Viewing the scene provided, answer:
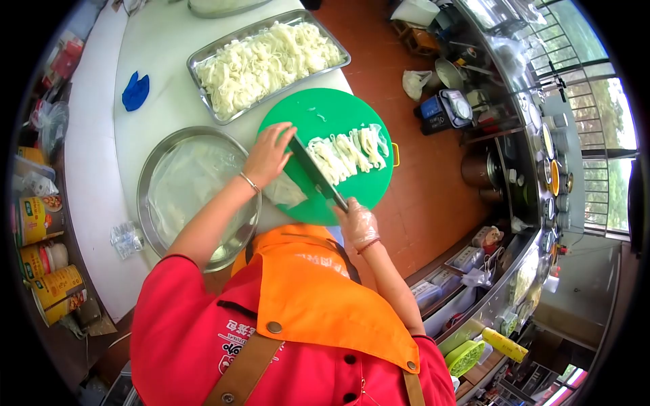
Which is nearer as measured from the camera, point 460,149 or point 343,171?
point 343,171

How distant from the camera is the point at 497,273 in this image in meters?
1.17

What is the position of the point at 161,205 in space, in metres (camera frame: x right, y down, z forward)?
(-0.527, 0.001, 0.504)

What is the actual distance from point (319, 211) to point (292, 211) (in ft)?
0.24

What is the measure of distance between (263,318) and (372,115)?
2.027 feet

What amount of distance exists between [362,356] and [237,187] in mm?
371

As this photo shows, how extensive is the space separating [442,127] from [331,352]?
163.7 centimetres

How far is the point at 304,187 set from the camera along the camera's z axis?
0.57m

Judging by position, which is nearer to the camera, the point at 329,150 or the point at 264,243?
the point at 264,243

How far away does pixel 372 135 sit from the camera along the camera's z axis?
23.84 inches

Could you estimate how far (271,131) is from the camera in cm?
41.4

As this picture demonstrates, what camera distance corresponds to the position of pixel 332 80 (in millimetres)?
601

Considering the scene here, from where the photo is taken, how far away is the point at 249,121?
0.57m

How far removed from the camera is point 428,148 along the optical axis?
1.53 m

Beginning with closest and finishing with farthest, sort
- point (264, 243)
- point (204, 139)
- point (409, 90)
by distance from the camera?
point (264, 243), point (204, 139), point (409, 90)

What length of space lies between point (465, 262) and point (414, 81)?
1.58m

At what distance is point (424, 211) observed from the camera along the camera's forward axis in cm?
158.5

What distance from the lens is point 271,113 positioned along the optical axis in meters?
0.54

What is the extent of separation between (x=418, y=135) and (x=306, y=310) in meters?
1.65

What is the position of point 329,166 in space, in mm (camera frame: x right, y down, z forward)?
(6, -106, 566)

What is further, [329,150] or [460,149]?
[460,149]

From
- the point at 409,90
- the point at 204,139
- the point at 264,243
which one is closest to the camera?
the point at 264,243

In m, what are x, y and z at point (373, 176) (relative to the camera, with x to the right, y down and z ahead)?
(0.138, -0.086, 0.609)
